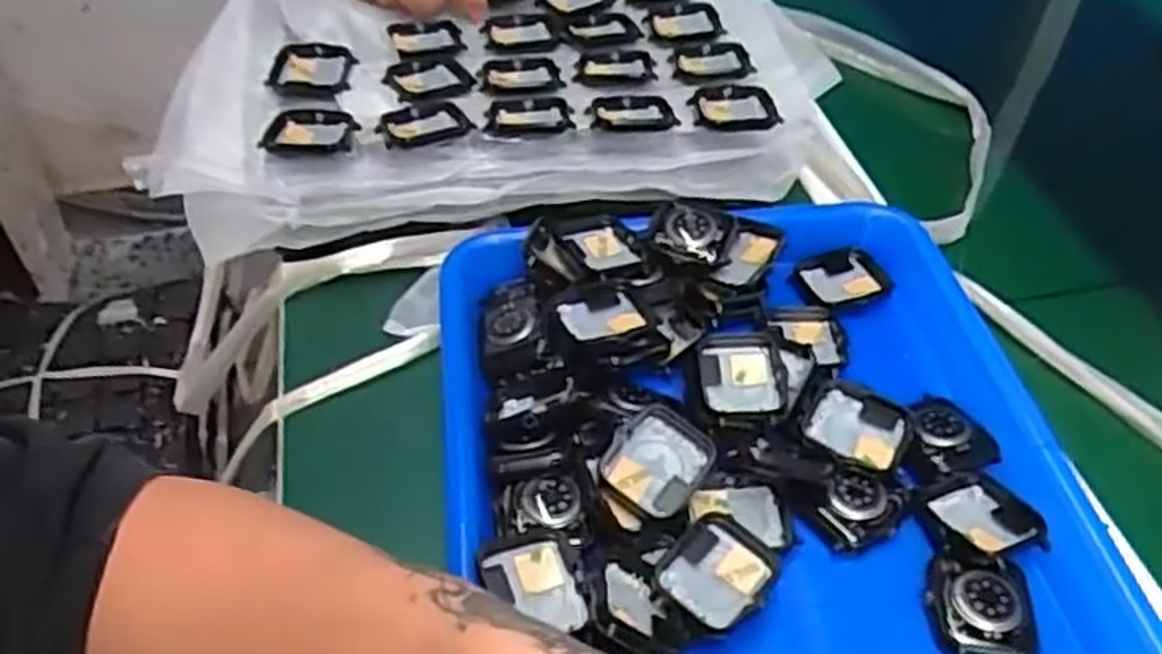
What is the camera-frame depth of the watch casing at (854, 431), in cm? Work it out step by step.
Edges: (806, 409), (903, 451)
Real size across the line of sight ≈ 4.6 cm
Size in the image = √((903 - 806)² + (451 - 409)²) = 106 px
Focal length ≈ 940 px
Depth = focal length · real size / size in the image = 940 · 4.6 / 106 = 40.8 cm
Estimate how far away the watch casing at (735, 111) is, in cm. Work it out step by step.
Edges: (695, 112), (776, 107)
Real size across the line of sight ≈ 4.6 cm
Size in the image = √((776 - 695)² + (112 - 107)²) = 81 px
Depth = focal length · real size / size in the image = 940 · 4.6 / 81 = 53.4 cm
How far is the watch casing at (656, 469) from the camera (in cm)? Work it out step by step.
Edges: (687, 420), (625, 500)
Real size across the line of sight ≈ 4.1 cm
Size in the image = √((687 - 625)² + (500 - 420)²) = 101 px
Depth = focal length · real size / size in the image = 940 · 4.1 / 101 = 38.2 cm
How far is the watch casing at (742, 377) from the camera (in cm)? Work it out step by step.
Edges: (696, 377), (787, 377)
Real size across the line of sight ≈ 4.1 cm
Size in the image = 787 - 696 = 91 px
Depth = focal length · real size / size in the image = 940 · 4.1 / 91 = 42.4 cm
